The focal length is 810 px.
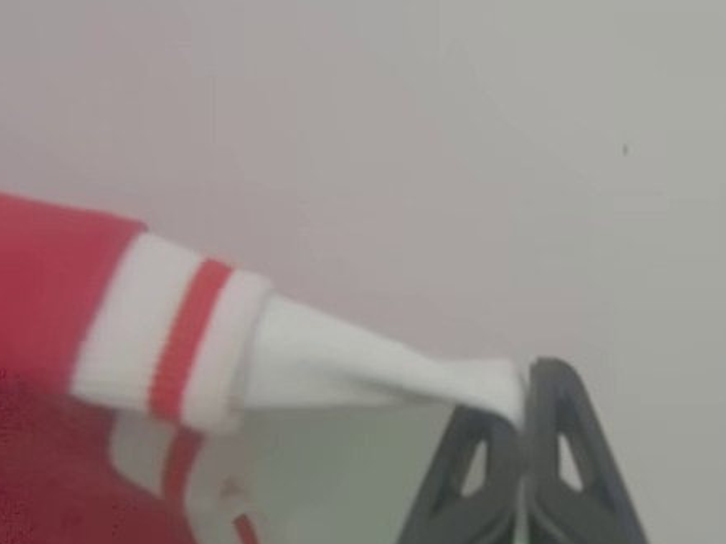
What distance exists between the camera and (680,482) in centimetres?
29.8

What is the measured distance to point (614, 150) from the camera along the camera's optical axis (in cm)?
26.7

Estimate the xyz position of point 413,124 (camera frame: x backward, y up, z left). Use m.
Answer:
(-0.271, 0.049, -0.017)

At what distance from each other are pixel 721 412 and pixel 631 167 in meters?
0.10

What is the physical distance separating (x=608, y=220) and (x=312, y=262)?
109 millimetres

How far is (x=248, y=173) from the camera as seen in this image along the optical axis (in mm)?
293

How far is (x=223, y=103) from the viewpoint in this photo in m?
0.28

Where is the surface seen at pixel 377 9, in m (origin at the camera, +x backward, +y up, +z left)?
(-0.256, 0.083, -0.005)

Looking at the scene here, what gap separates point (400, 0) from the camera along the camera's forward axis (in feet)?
0.83

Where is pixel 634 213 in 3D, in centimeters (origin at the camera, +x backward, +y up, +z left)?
(-27.2, 2.0, -9.4)

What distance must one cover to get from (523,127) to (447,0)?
0.05 metres

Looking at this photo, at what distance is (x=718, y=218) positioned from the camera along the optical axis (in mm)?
264

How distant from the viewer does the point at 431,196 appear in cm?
28.4

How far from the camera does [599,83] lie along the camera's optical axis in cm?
25.6

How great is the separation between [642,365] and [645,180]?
6.9 cm

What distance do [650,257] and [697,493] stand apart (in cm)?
9.6

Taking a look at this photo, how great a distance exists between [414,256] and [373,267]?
0.02 m

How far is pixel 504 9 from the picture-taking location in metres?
0.25
